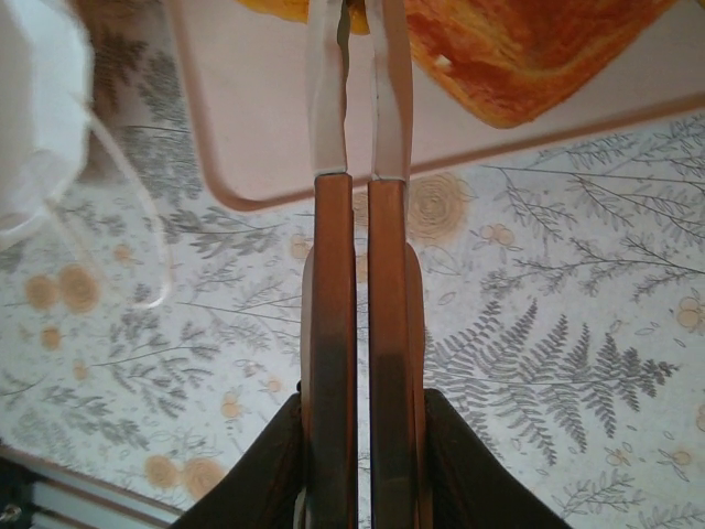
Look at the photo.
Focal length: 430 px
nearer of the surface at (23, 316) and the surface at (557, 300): The surface at (557, 300)
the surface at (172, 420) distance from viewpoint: 32.7 cm
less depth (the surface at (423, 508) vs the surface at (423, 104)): The surface at (423, 508)
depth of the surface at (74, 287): 33.7 cm
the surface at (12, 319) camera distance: 35.9 cm
